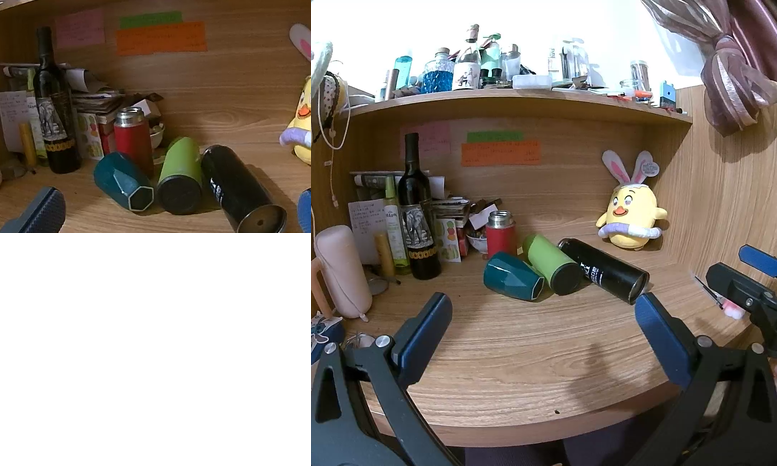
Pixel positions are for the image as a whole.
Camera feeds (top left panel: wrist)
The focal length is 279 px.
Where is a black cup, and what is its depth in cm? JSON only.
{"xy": [239, 194], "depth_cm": 31.4}
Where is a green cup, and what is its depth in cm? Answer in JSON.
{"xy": [180, 174], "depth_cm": 36.3}
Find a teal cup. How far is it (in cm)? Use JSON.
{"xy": [122, 181], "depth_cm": 38.1}
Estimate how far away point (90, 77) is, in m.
0.583
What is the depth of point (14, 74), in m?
0.544
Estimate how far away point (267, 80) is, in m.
0.563
